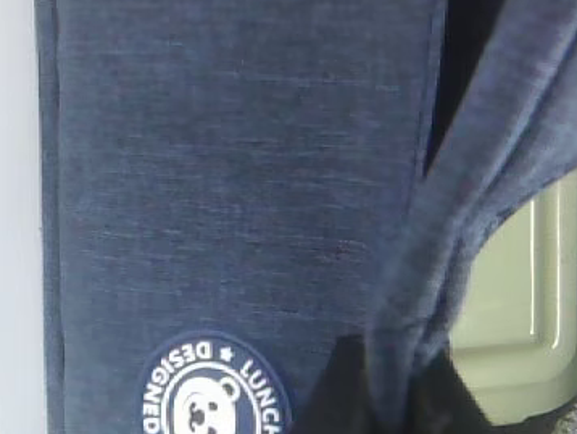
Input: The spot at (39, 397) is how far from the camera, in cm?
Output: 18.6 centimeters.
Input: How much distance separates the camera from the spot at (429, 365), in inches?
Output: 4.1 inches.
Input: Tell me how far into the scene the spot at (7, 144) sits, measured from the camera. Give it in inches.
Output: 6.8 inches.
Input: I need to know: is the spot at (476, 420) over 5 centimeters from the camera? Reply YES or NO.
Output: YES.
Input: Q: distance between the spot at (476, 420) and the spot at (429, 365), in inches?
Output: 0.5 inches.
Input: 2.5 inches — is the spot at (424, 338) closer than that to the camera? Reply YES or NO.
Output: NO.
